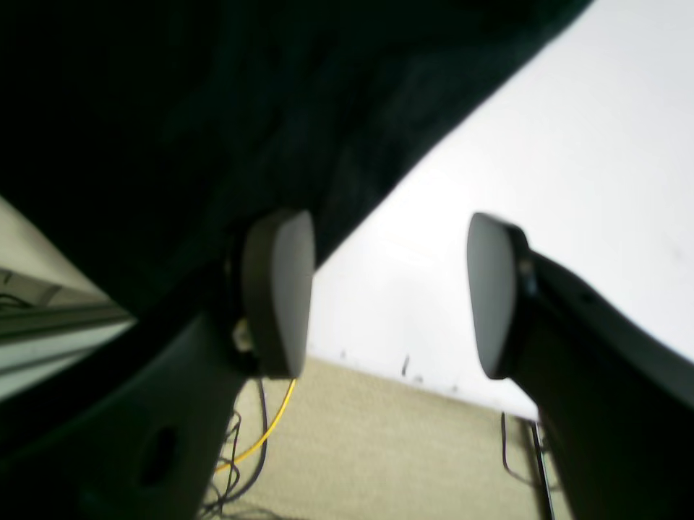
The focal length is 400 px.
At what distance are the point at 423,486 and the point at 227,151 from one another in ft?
3.11

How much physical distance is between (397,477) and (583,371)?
3.147 feet

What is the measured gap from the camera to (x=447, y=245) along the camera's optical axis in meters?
0.16

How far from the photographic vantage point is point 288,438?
0.90m

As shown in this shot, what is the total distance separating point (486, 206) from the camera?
0.524ft

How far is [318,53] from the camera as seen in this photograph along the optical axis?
0.520ft

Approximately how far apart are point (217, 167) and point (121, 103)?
1.68 inches

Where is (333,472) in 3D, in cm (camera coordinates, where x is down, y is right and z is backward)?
(47.8, -2.7, -89.5)

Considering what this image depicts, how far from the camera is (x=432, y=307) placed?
0.16 meters

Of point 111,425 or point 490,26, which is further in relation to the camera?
point 490,26

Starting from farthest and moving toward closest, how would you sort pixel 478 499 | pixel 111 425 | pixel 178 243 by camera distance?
pixel 478 499
pixel 178 243
pixel 111 425

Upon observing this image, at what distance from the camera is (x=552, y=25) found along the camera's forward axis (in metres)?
0.16

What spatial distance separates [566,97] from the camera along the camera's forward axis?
0.16 metres

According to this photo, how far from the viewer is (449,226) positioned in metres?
0.16

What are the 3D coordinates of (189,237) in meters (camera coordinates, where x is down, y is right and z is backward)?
(-0.009, -0.059, -0.157)

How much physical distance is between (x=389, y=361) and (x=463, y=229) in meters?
0.06

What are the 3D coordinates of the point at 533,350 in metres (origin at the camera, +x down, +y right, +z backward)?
(0.019, 0.039, -0.078)

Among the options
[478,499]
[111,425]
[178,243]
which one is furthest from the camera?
[478,499]

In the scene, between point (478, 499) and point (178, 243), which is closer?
point (178, 243)

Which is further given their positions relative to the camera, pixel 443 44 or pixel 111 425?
pixel 443 44

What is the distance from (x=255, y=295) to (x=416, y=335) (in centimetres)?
9.3

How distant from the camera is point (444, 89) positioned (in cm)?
15.7

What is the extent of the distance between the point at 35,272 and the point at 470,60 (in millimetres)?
187
